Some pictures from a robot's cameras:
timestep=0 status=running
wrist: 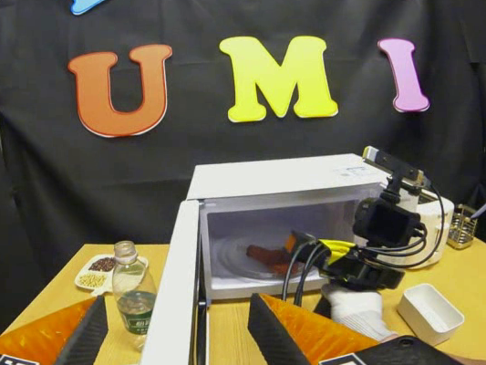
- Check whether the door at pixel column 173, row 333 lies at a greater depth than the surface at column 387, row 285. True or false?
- False.
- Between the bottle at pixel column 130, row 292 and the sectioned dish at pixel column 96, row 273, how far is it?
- Looks like 11.5 inches.
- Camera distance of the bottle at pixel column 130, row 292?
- Close to 12.9 inches.
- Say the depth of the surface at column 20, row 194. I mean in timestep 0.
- I'd estimate 27.3 inches.
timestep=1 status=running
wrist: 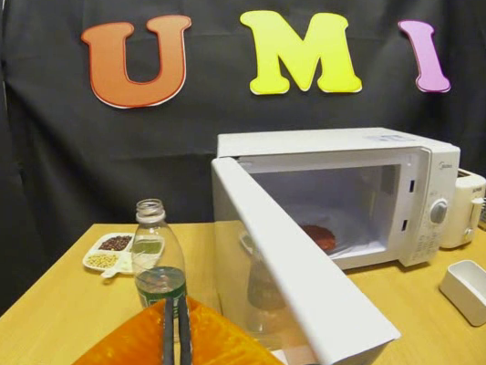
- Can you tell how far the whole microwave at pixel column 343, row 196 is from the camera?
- Roughly 24.1 inches from the viewpoint.
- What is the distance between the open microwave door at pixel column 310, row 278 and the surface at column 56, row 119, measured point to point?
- Looks like 30.5 inches.
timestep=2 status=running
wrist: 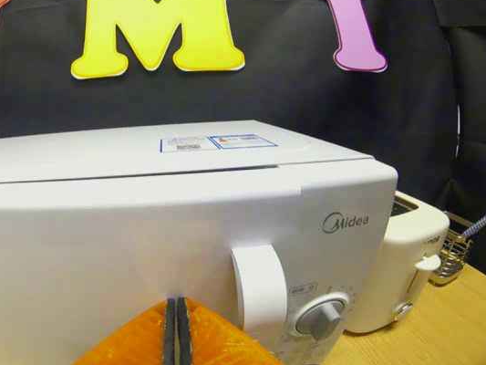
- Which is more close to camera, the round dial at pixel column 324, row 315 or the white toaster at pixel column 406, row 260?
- That would be the round dial.
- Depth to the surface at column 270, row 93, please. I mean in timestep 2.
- Roughly 22.8 inches.
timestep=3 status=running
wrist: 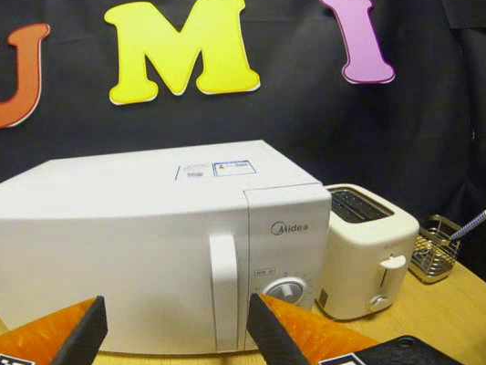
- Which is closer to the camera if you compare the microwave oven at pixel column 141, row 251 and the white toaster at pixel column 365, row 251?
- Should be the microwave oven.
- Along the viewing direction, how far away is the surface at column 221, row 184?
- It's roughly 10.3 inches from the lens.
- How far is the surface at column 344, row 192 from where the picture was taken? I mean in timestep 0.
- It's 17.8 inches away.
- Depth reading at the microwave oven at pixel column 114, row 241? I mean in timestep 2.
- Roughly 4.5 inches.
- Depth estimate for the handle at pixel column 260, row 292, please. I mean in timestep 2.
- 4.7 inches.
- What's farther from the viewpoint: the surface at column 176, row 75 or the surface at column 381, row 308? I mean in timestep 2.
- My answer is the surface at column 176, row 75.
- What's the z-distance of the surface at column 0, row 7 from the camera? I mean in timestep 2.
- Estimated at 13.2 inches.
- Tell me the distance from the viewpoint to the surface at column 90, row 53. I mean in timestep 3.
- Its depth is about 21.5 inches.
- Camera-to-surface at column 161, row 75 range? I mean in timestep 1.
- 27.7 inches from the camera.
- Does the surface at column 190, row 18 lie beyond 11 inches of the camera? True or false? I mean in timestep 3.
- True.
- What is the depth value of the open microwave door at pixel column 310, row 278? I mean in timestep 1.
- 5.3 inches, roughly.
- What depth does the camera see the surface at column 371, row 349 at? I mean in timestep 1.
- Close to 3.5 inches.
